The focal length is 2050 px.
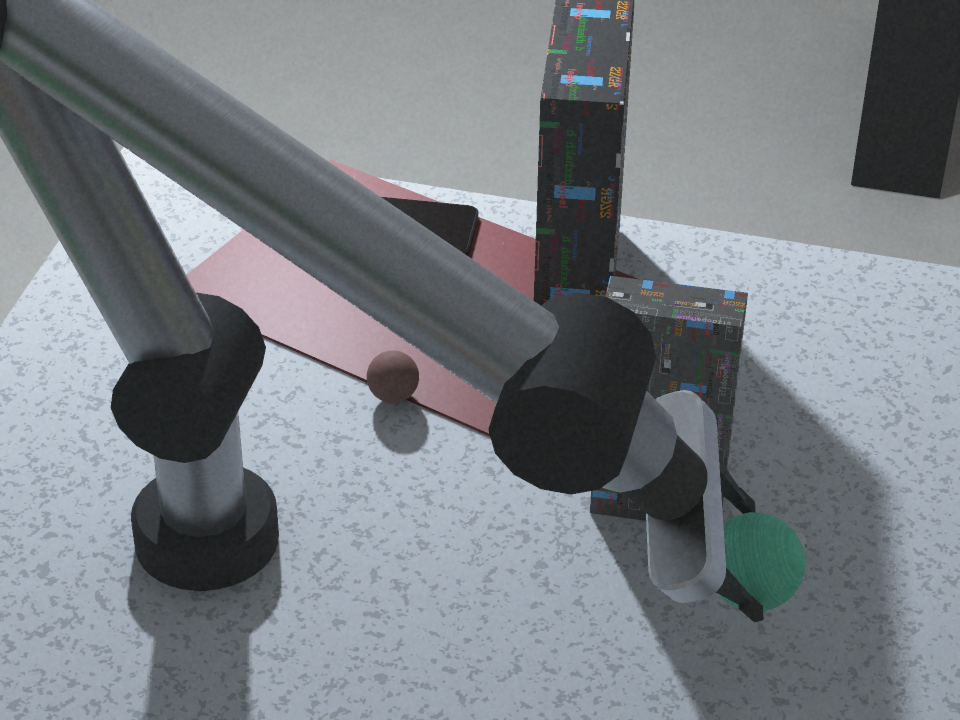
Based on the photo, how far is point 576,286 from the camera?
155.9 cm

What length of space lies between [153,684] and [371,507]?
0.707 ft

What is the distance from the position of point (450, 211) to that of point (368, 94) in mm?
1524

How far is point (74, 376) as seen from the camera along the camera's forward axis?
5.177ft

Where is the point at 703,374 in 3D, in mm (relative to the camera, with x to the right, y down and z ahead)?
(149, 10, 1366)

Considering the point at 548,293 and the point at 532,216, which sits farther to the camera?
the point at 532,216

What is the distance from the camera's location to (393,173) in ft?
10.016

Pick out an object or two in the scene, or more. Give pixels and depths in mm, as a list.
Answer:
- box [582,147]: 1478 mm

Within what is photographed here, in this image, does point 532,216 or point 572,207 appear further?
point 532,216

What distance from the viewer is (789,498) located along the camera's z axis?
4.860 ft

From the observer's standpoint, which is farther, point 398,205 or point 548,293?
point 398,205

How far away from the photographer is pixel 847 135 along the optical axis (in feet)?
10.308

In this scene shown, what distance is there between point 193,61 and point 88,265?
207.9cm

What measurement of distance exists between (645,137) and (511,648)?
6.096ft

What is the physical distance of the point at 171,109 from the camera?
113.9 centimetres

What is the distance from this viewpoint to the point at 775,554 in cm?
128.9

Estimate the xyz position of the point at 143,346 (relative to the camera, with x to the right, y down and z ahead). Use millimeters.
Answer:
(-213, -9, 1295)

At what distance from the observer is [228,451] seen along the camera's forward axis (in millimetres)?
1362
